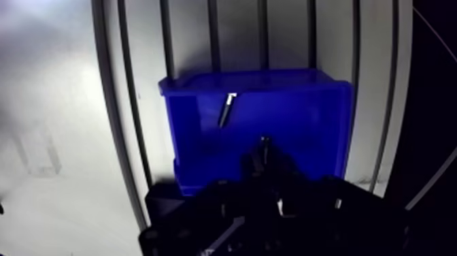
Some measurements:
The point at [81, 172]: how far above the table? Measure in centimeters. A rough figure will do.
About 0 centimetres
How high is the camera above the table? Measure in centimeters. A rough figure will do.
About 26 centimetres
